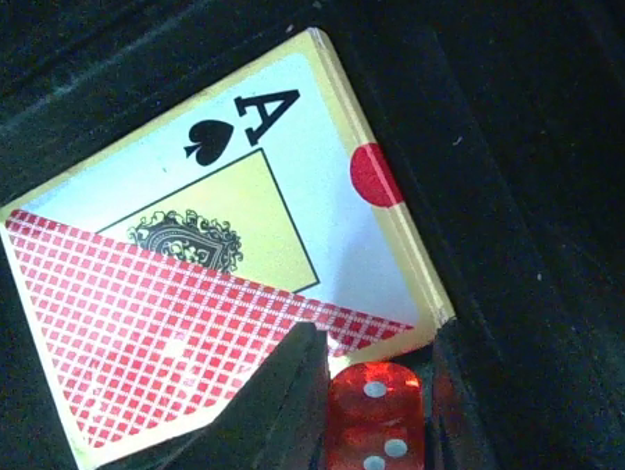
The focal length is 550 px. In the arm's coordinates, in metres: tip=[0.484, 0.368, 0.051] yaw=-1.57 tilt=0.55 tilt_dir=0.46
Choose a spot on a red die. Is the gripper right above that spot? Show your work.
Red die: at (372, 423)
Where the gripper would land: (378, 347)
Gap right in the image ~ 0.002 m
Gap up in the image ~ -0.008 m
Image right, in the arm's axes = (cos(yaw), sin(yaw)) = (cos(-1.57), sin(-1.57)) = (0.001, -1.000)
Image up, in the arm's axes = (-sin(yaw), cos(yaw)) = (1.000, 0.001)
Move = gap right * image right + gap up * image up = 0.002 * (0.001, -1.000) + (-0.008) * (1.000, 0.001) = (-0.008, -0.002) m
New position = tip + move = (0.484, 0.368) + (-0.008, -0.002) = (0.476, 0.366) m
Distance to move = sqrt((-0.008)**2 + (-0.002)**2) = 0.008 m
Lined up (within 0.02 m)? 0.008 < 0.02, so yes
